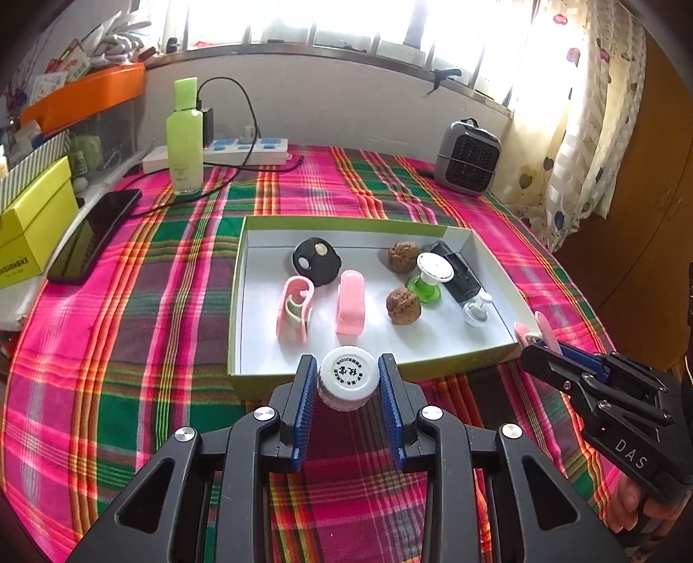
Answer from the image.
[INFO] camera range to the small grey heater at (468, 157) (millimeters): 390
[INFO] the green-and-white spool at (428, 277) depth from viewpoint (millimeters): 217
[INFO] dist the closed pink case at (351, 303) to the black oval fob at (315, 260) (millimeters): 51
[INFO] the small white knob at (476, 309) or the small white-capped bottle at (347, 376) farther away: small white knob
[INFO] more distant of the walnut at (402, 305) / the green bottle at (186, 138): green bottle
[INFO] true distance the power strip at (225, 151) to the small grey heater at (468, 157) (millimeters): 405
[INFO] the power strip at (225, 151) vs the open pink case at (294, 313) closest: open pink case
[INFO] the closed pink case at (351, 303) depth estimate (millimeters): 182
